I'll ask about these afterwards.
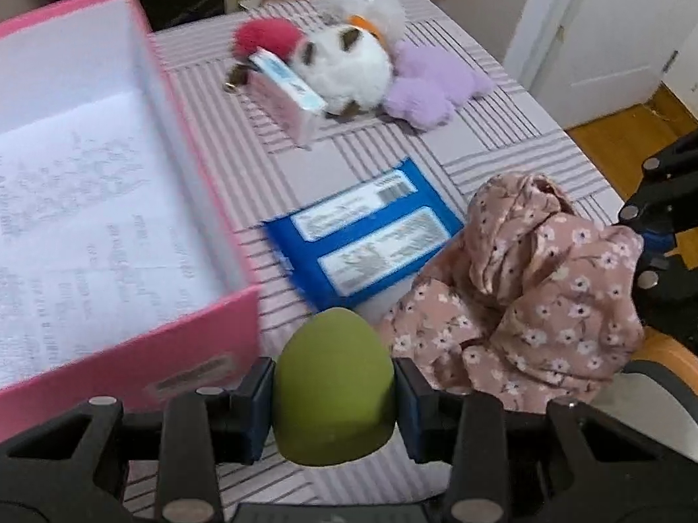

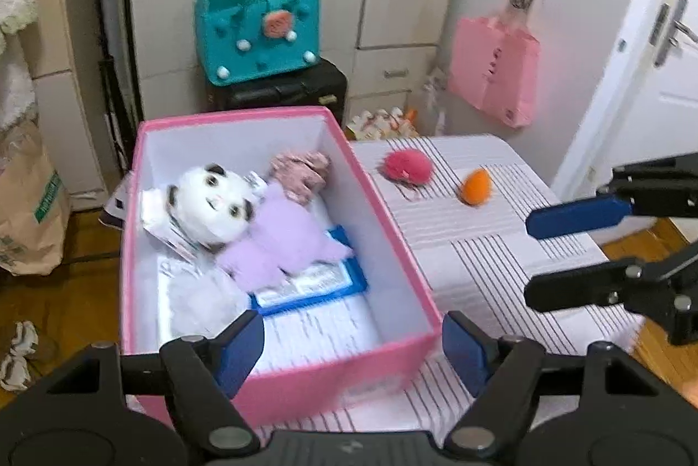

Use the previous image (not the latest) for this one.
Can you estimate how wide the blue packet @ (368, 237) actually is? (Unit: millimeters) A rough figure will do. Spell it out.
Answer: Seventy-five millimetres
